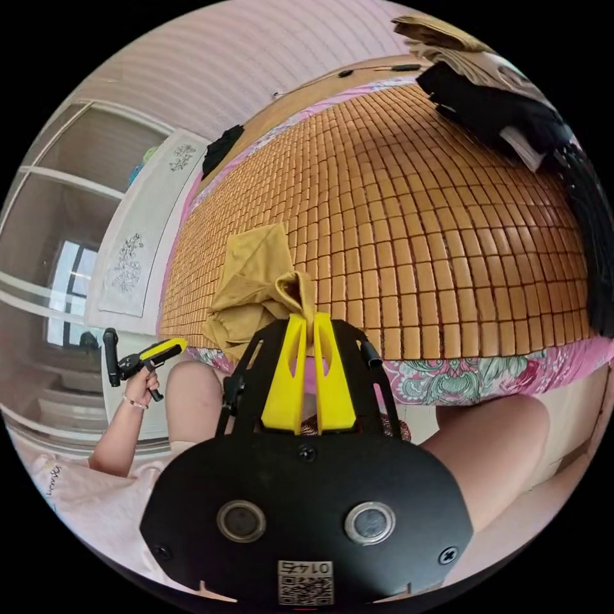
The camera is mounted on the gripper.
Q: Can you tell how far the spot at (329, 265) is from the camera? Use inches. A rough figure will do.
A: 12in
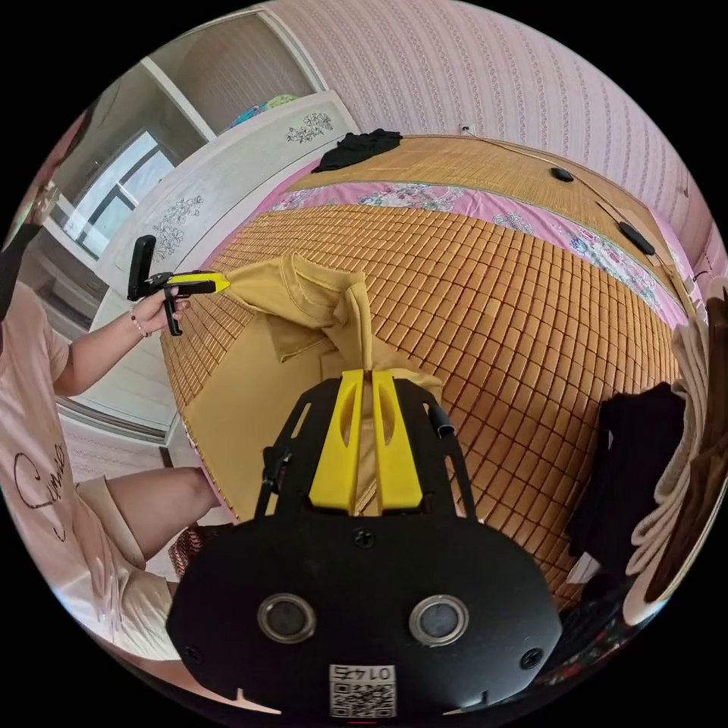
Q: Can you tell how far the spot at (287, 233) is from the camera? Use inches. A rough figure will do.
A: 27in
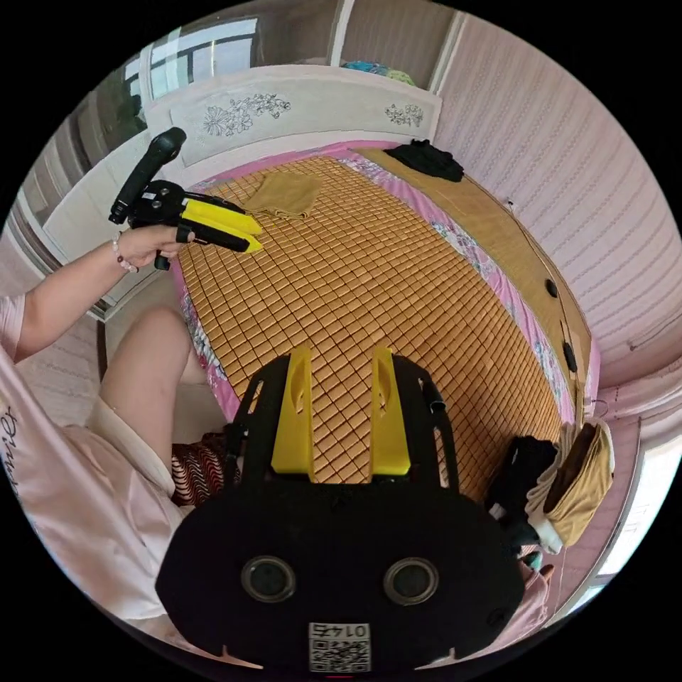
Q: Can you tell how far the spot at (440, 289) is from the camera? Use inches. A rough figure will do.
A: 23in
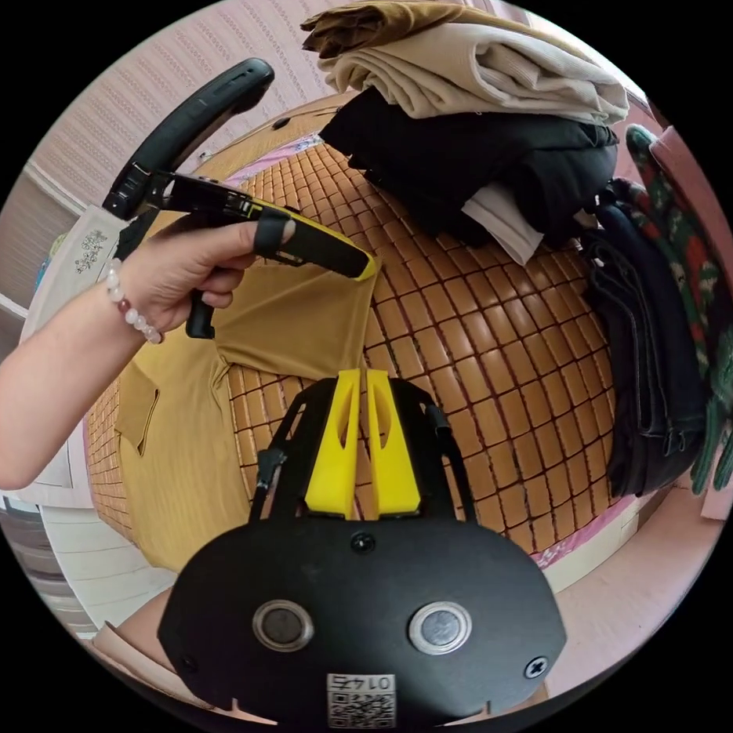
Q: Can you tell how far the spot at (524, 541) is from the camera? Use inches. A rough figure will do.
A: 6in
